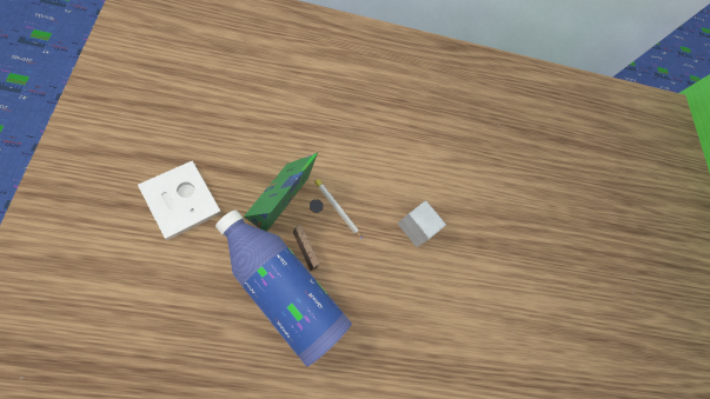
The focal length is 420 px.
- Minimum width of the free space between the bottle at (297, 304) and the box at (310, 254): 0.01m
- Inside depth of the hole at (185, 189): 0.01m
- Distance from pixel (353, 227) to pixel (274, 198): 0.12m
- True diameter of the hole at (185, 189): 0.02m
